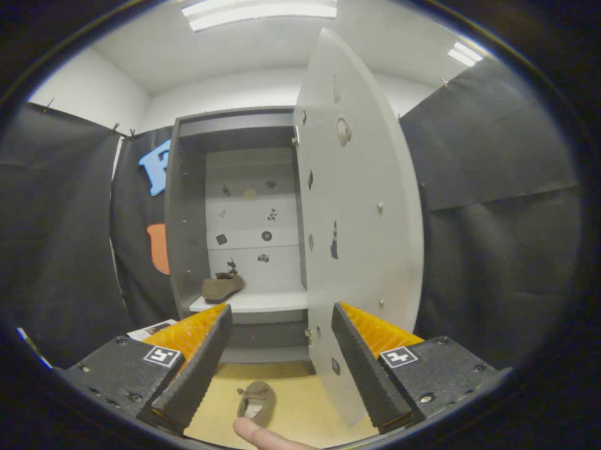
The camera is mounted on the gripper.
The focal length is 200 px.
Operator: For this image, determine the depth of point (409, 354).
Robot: It's 5.9 centimeters away.
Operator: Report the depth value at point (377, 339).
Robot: That's 8.4 centimeters.
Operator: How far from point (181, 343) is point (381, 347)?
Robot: It comes to 10.2 centimeters.
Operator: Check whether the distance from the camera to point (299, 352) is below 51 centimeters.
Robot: Yep
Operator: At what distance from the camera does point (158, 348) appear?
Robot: I'd say 5.4 centimeters.
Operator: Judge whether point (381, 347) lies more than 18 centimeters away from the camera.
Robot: Nope
